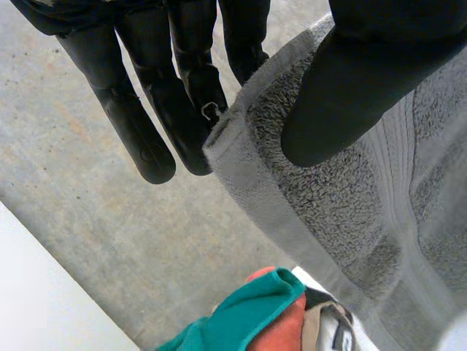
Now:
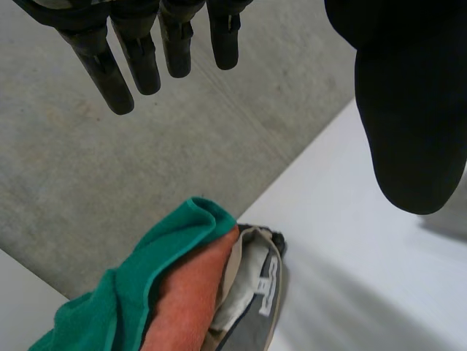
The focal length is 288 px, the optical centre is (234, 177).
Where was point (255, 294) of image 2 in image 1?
out of view
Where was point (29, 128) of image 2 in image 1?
[116, 177]
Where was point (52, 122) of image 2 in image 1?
[135, 173]
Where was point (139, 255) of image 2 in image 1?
[225, 317]
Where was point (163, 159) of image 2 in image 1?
[226, 213]
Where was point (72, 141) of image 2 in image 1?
[150, 191]
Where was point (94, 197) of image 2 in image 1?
[162, 243]
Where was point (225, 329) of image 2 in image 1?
out of view
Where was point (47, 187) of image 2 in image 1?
[122, 230]
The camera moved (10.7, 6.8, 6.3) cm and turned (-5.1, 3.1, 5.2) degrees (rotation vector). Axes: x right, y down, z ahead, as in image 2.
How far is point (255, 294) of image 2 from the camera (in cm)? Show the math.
Match in image 1: out of view, so can't triangulate
Estimated depth ≈ 36.4 cm
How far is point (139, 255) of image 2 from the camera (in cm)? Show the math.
Match in image 1: (225, 317)
Lens distortion: small
Corrected for the turn = (225, 317) rotated by (5.1, -3.1, -5.2) degrees = (221, 288)
Parallax in x = 221 - 139 = 82 px
Pixels from centre = 221 - 234 = -13 px
Depth = (focal length * move right - pixels from centre * move ahead) / parallax = (288 * 10.7 - (-13) * 6.3) / 82 = (3081.6 - (-81.9)) / 82 = 3163.5 / 82 = 38.6 cm
